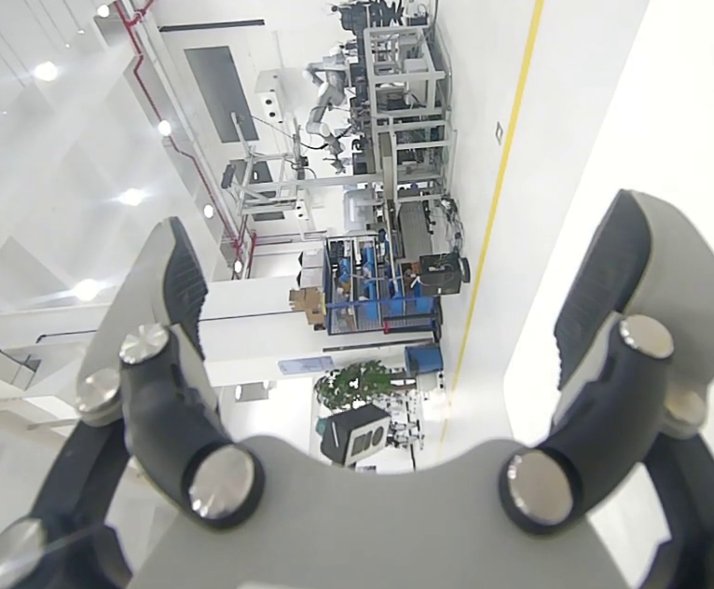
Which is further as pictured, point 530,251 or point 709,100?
point 530,251

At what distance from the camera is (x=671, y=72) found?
25.9 cm

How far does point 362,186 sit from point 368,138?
626 mm

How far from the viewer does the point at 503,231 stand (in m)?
2.83

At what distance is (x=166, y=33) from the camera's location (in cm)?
838.1

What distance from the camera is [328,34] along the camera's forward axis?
8.03 m

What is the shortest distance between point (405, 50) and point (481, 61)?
1.76m

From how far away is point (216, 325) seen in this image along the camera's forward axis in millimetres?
6763

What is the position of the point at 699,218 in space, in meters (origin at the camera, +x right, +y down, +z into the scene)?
(0.243, -0.053, 0.273)

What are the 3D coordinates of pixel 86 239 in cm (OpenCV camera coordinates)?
(-519.5, -117.3, 835.4)

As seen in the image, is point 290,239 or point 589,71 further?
point 290,239

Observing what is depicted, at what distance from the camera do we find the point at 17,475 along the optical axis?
7452 millimetres

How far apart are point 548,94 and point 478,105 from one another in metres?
1.22

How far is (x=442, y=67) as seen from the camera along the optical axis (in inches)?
148.65

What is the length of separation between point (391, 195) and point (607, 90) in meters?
3.19

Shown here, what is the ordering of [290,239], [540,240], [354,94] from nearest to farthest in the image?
[540,240], [354,94], [290,239]

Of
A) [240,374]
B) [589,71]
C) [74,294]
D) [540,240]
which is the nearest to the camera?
[589,71]

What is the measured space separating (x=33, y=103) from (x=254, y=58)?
4123mm

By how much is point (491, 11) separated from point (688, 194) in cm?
275.7

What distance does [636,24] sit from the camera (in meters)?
1.12

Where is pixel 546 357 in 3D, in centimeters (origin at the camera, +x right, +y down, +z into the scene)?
(27.6, 8.4, 62.1)

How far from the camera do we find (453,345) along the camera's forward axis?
537.3cm

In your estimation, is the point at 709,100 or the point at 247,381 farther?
the point at 247,381
